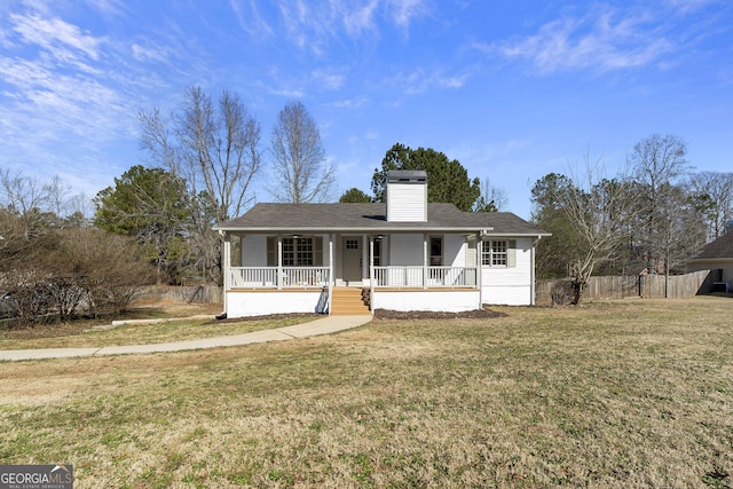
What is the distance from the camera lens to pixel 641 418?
4.65 m

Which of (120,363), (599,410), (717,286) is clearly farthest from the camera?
(717,286)

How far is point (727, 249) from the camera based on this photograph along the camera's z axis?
2841cm

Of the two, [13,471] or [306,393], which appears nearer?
[13,471]

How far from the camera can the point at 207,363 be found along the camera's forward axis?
7664 millimetres

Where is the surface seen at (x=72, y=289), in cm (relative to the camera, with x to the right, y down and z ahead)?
(-1026, 156, 1423)

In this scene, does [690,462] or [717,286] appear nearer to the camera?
[690,462]

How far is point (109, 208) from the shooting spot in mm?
28172

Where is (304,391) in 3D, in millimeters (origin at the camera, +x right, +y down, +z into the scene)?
(-885, 2080, 5777)

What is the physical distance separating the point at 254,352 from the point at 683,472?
287 inches

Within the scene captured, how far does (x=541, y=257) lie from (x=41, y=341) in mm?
22579

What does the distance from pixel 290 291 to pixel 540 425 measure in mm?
11223

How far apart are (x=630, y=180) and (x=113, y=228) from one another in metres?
33.3

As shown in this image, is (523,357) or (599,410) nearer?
(599,410)

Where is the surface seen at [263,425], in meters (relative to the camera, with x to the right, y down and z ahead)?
(-1.14, 2.01, 4.52)

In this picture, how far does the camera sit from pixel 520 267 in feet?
60.3

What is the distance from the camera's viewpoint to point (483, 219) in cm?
1967

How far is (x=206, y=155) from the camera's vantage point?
85.4 ft

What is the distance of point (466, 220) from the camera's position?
58.1 feet

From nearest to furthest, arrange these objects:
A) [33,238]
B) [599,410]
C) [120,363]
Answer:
[599,410]
[120,363]
[33,238]

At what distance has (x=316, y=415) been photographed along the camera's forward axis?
4.83 meters

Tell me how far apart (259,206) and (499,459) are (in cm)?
1692

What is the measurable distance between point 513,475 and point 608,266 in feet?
98.7
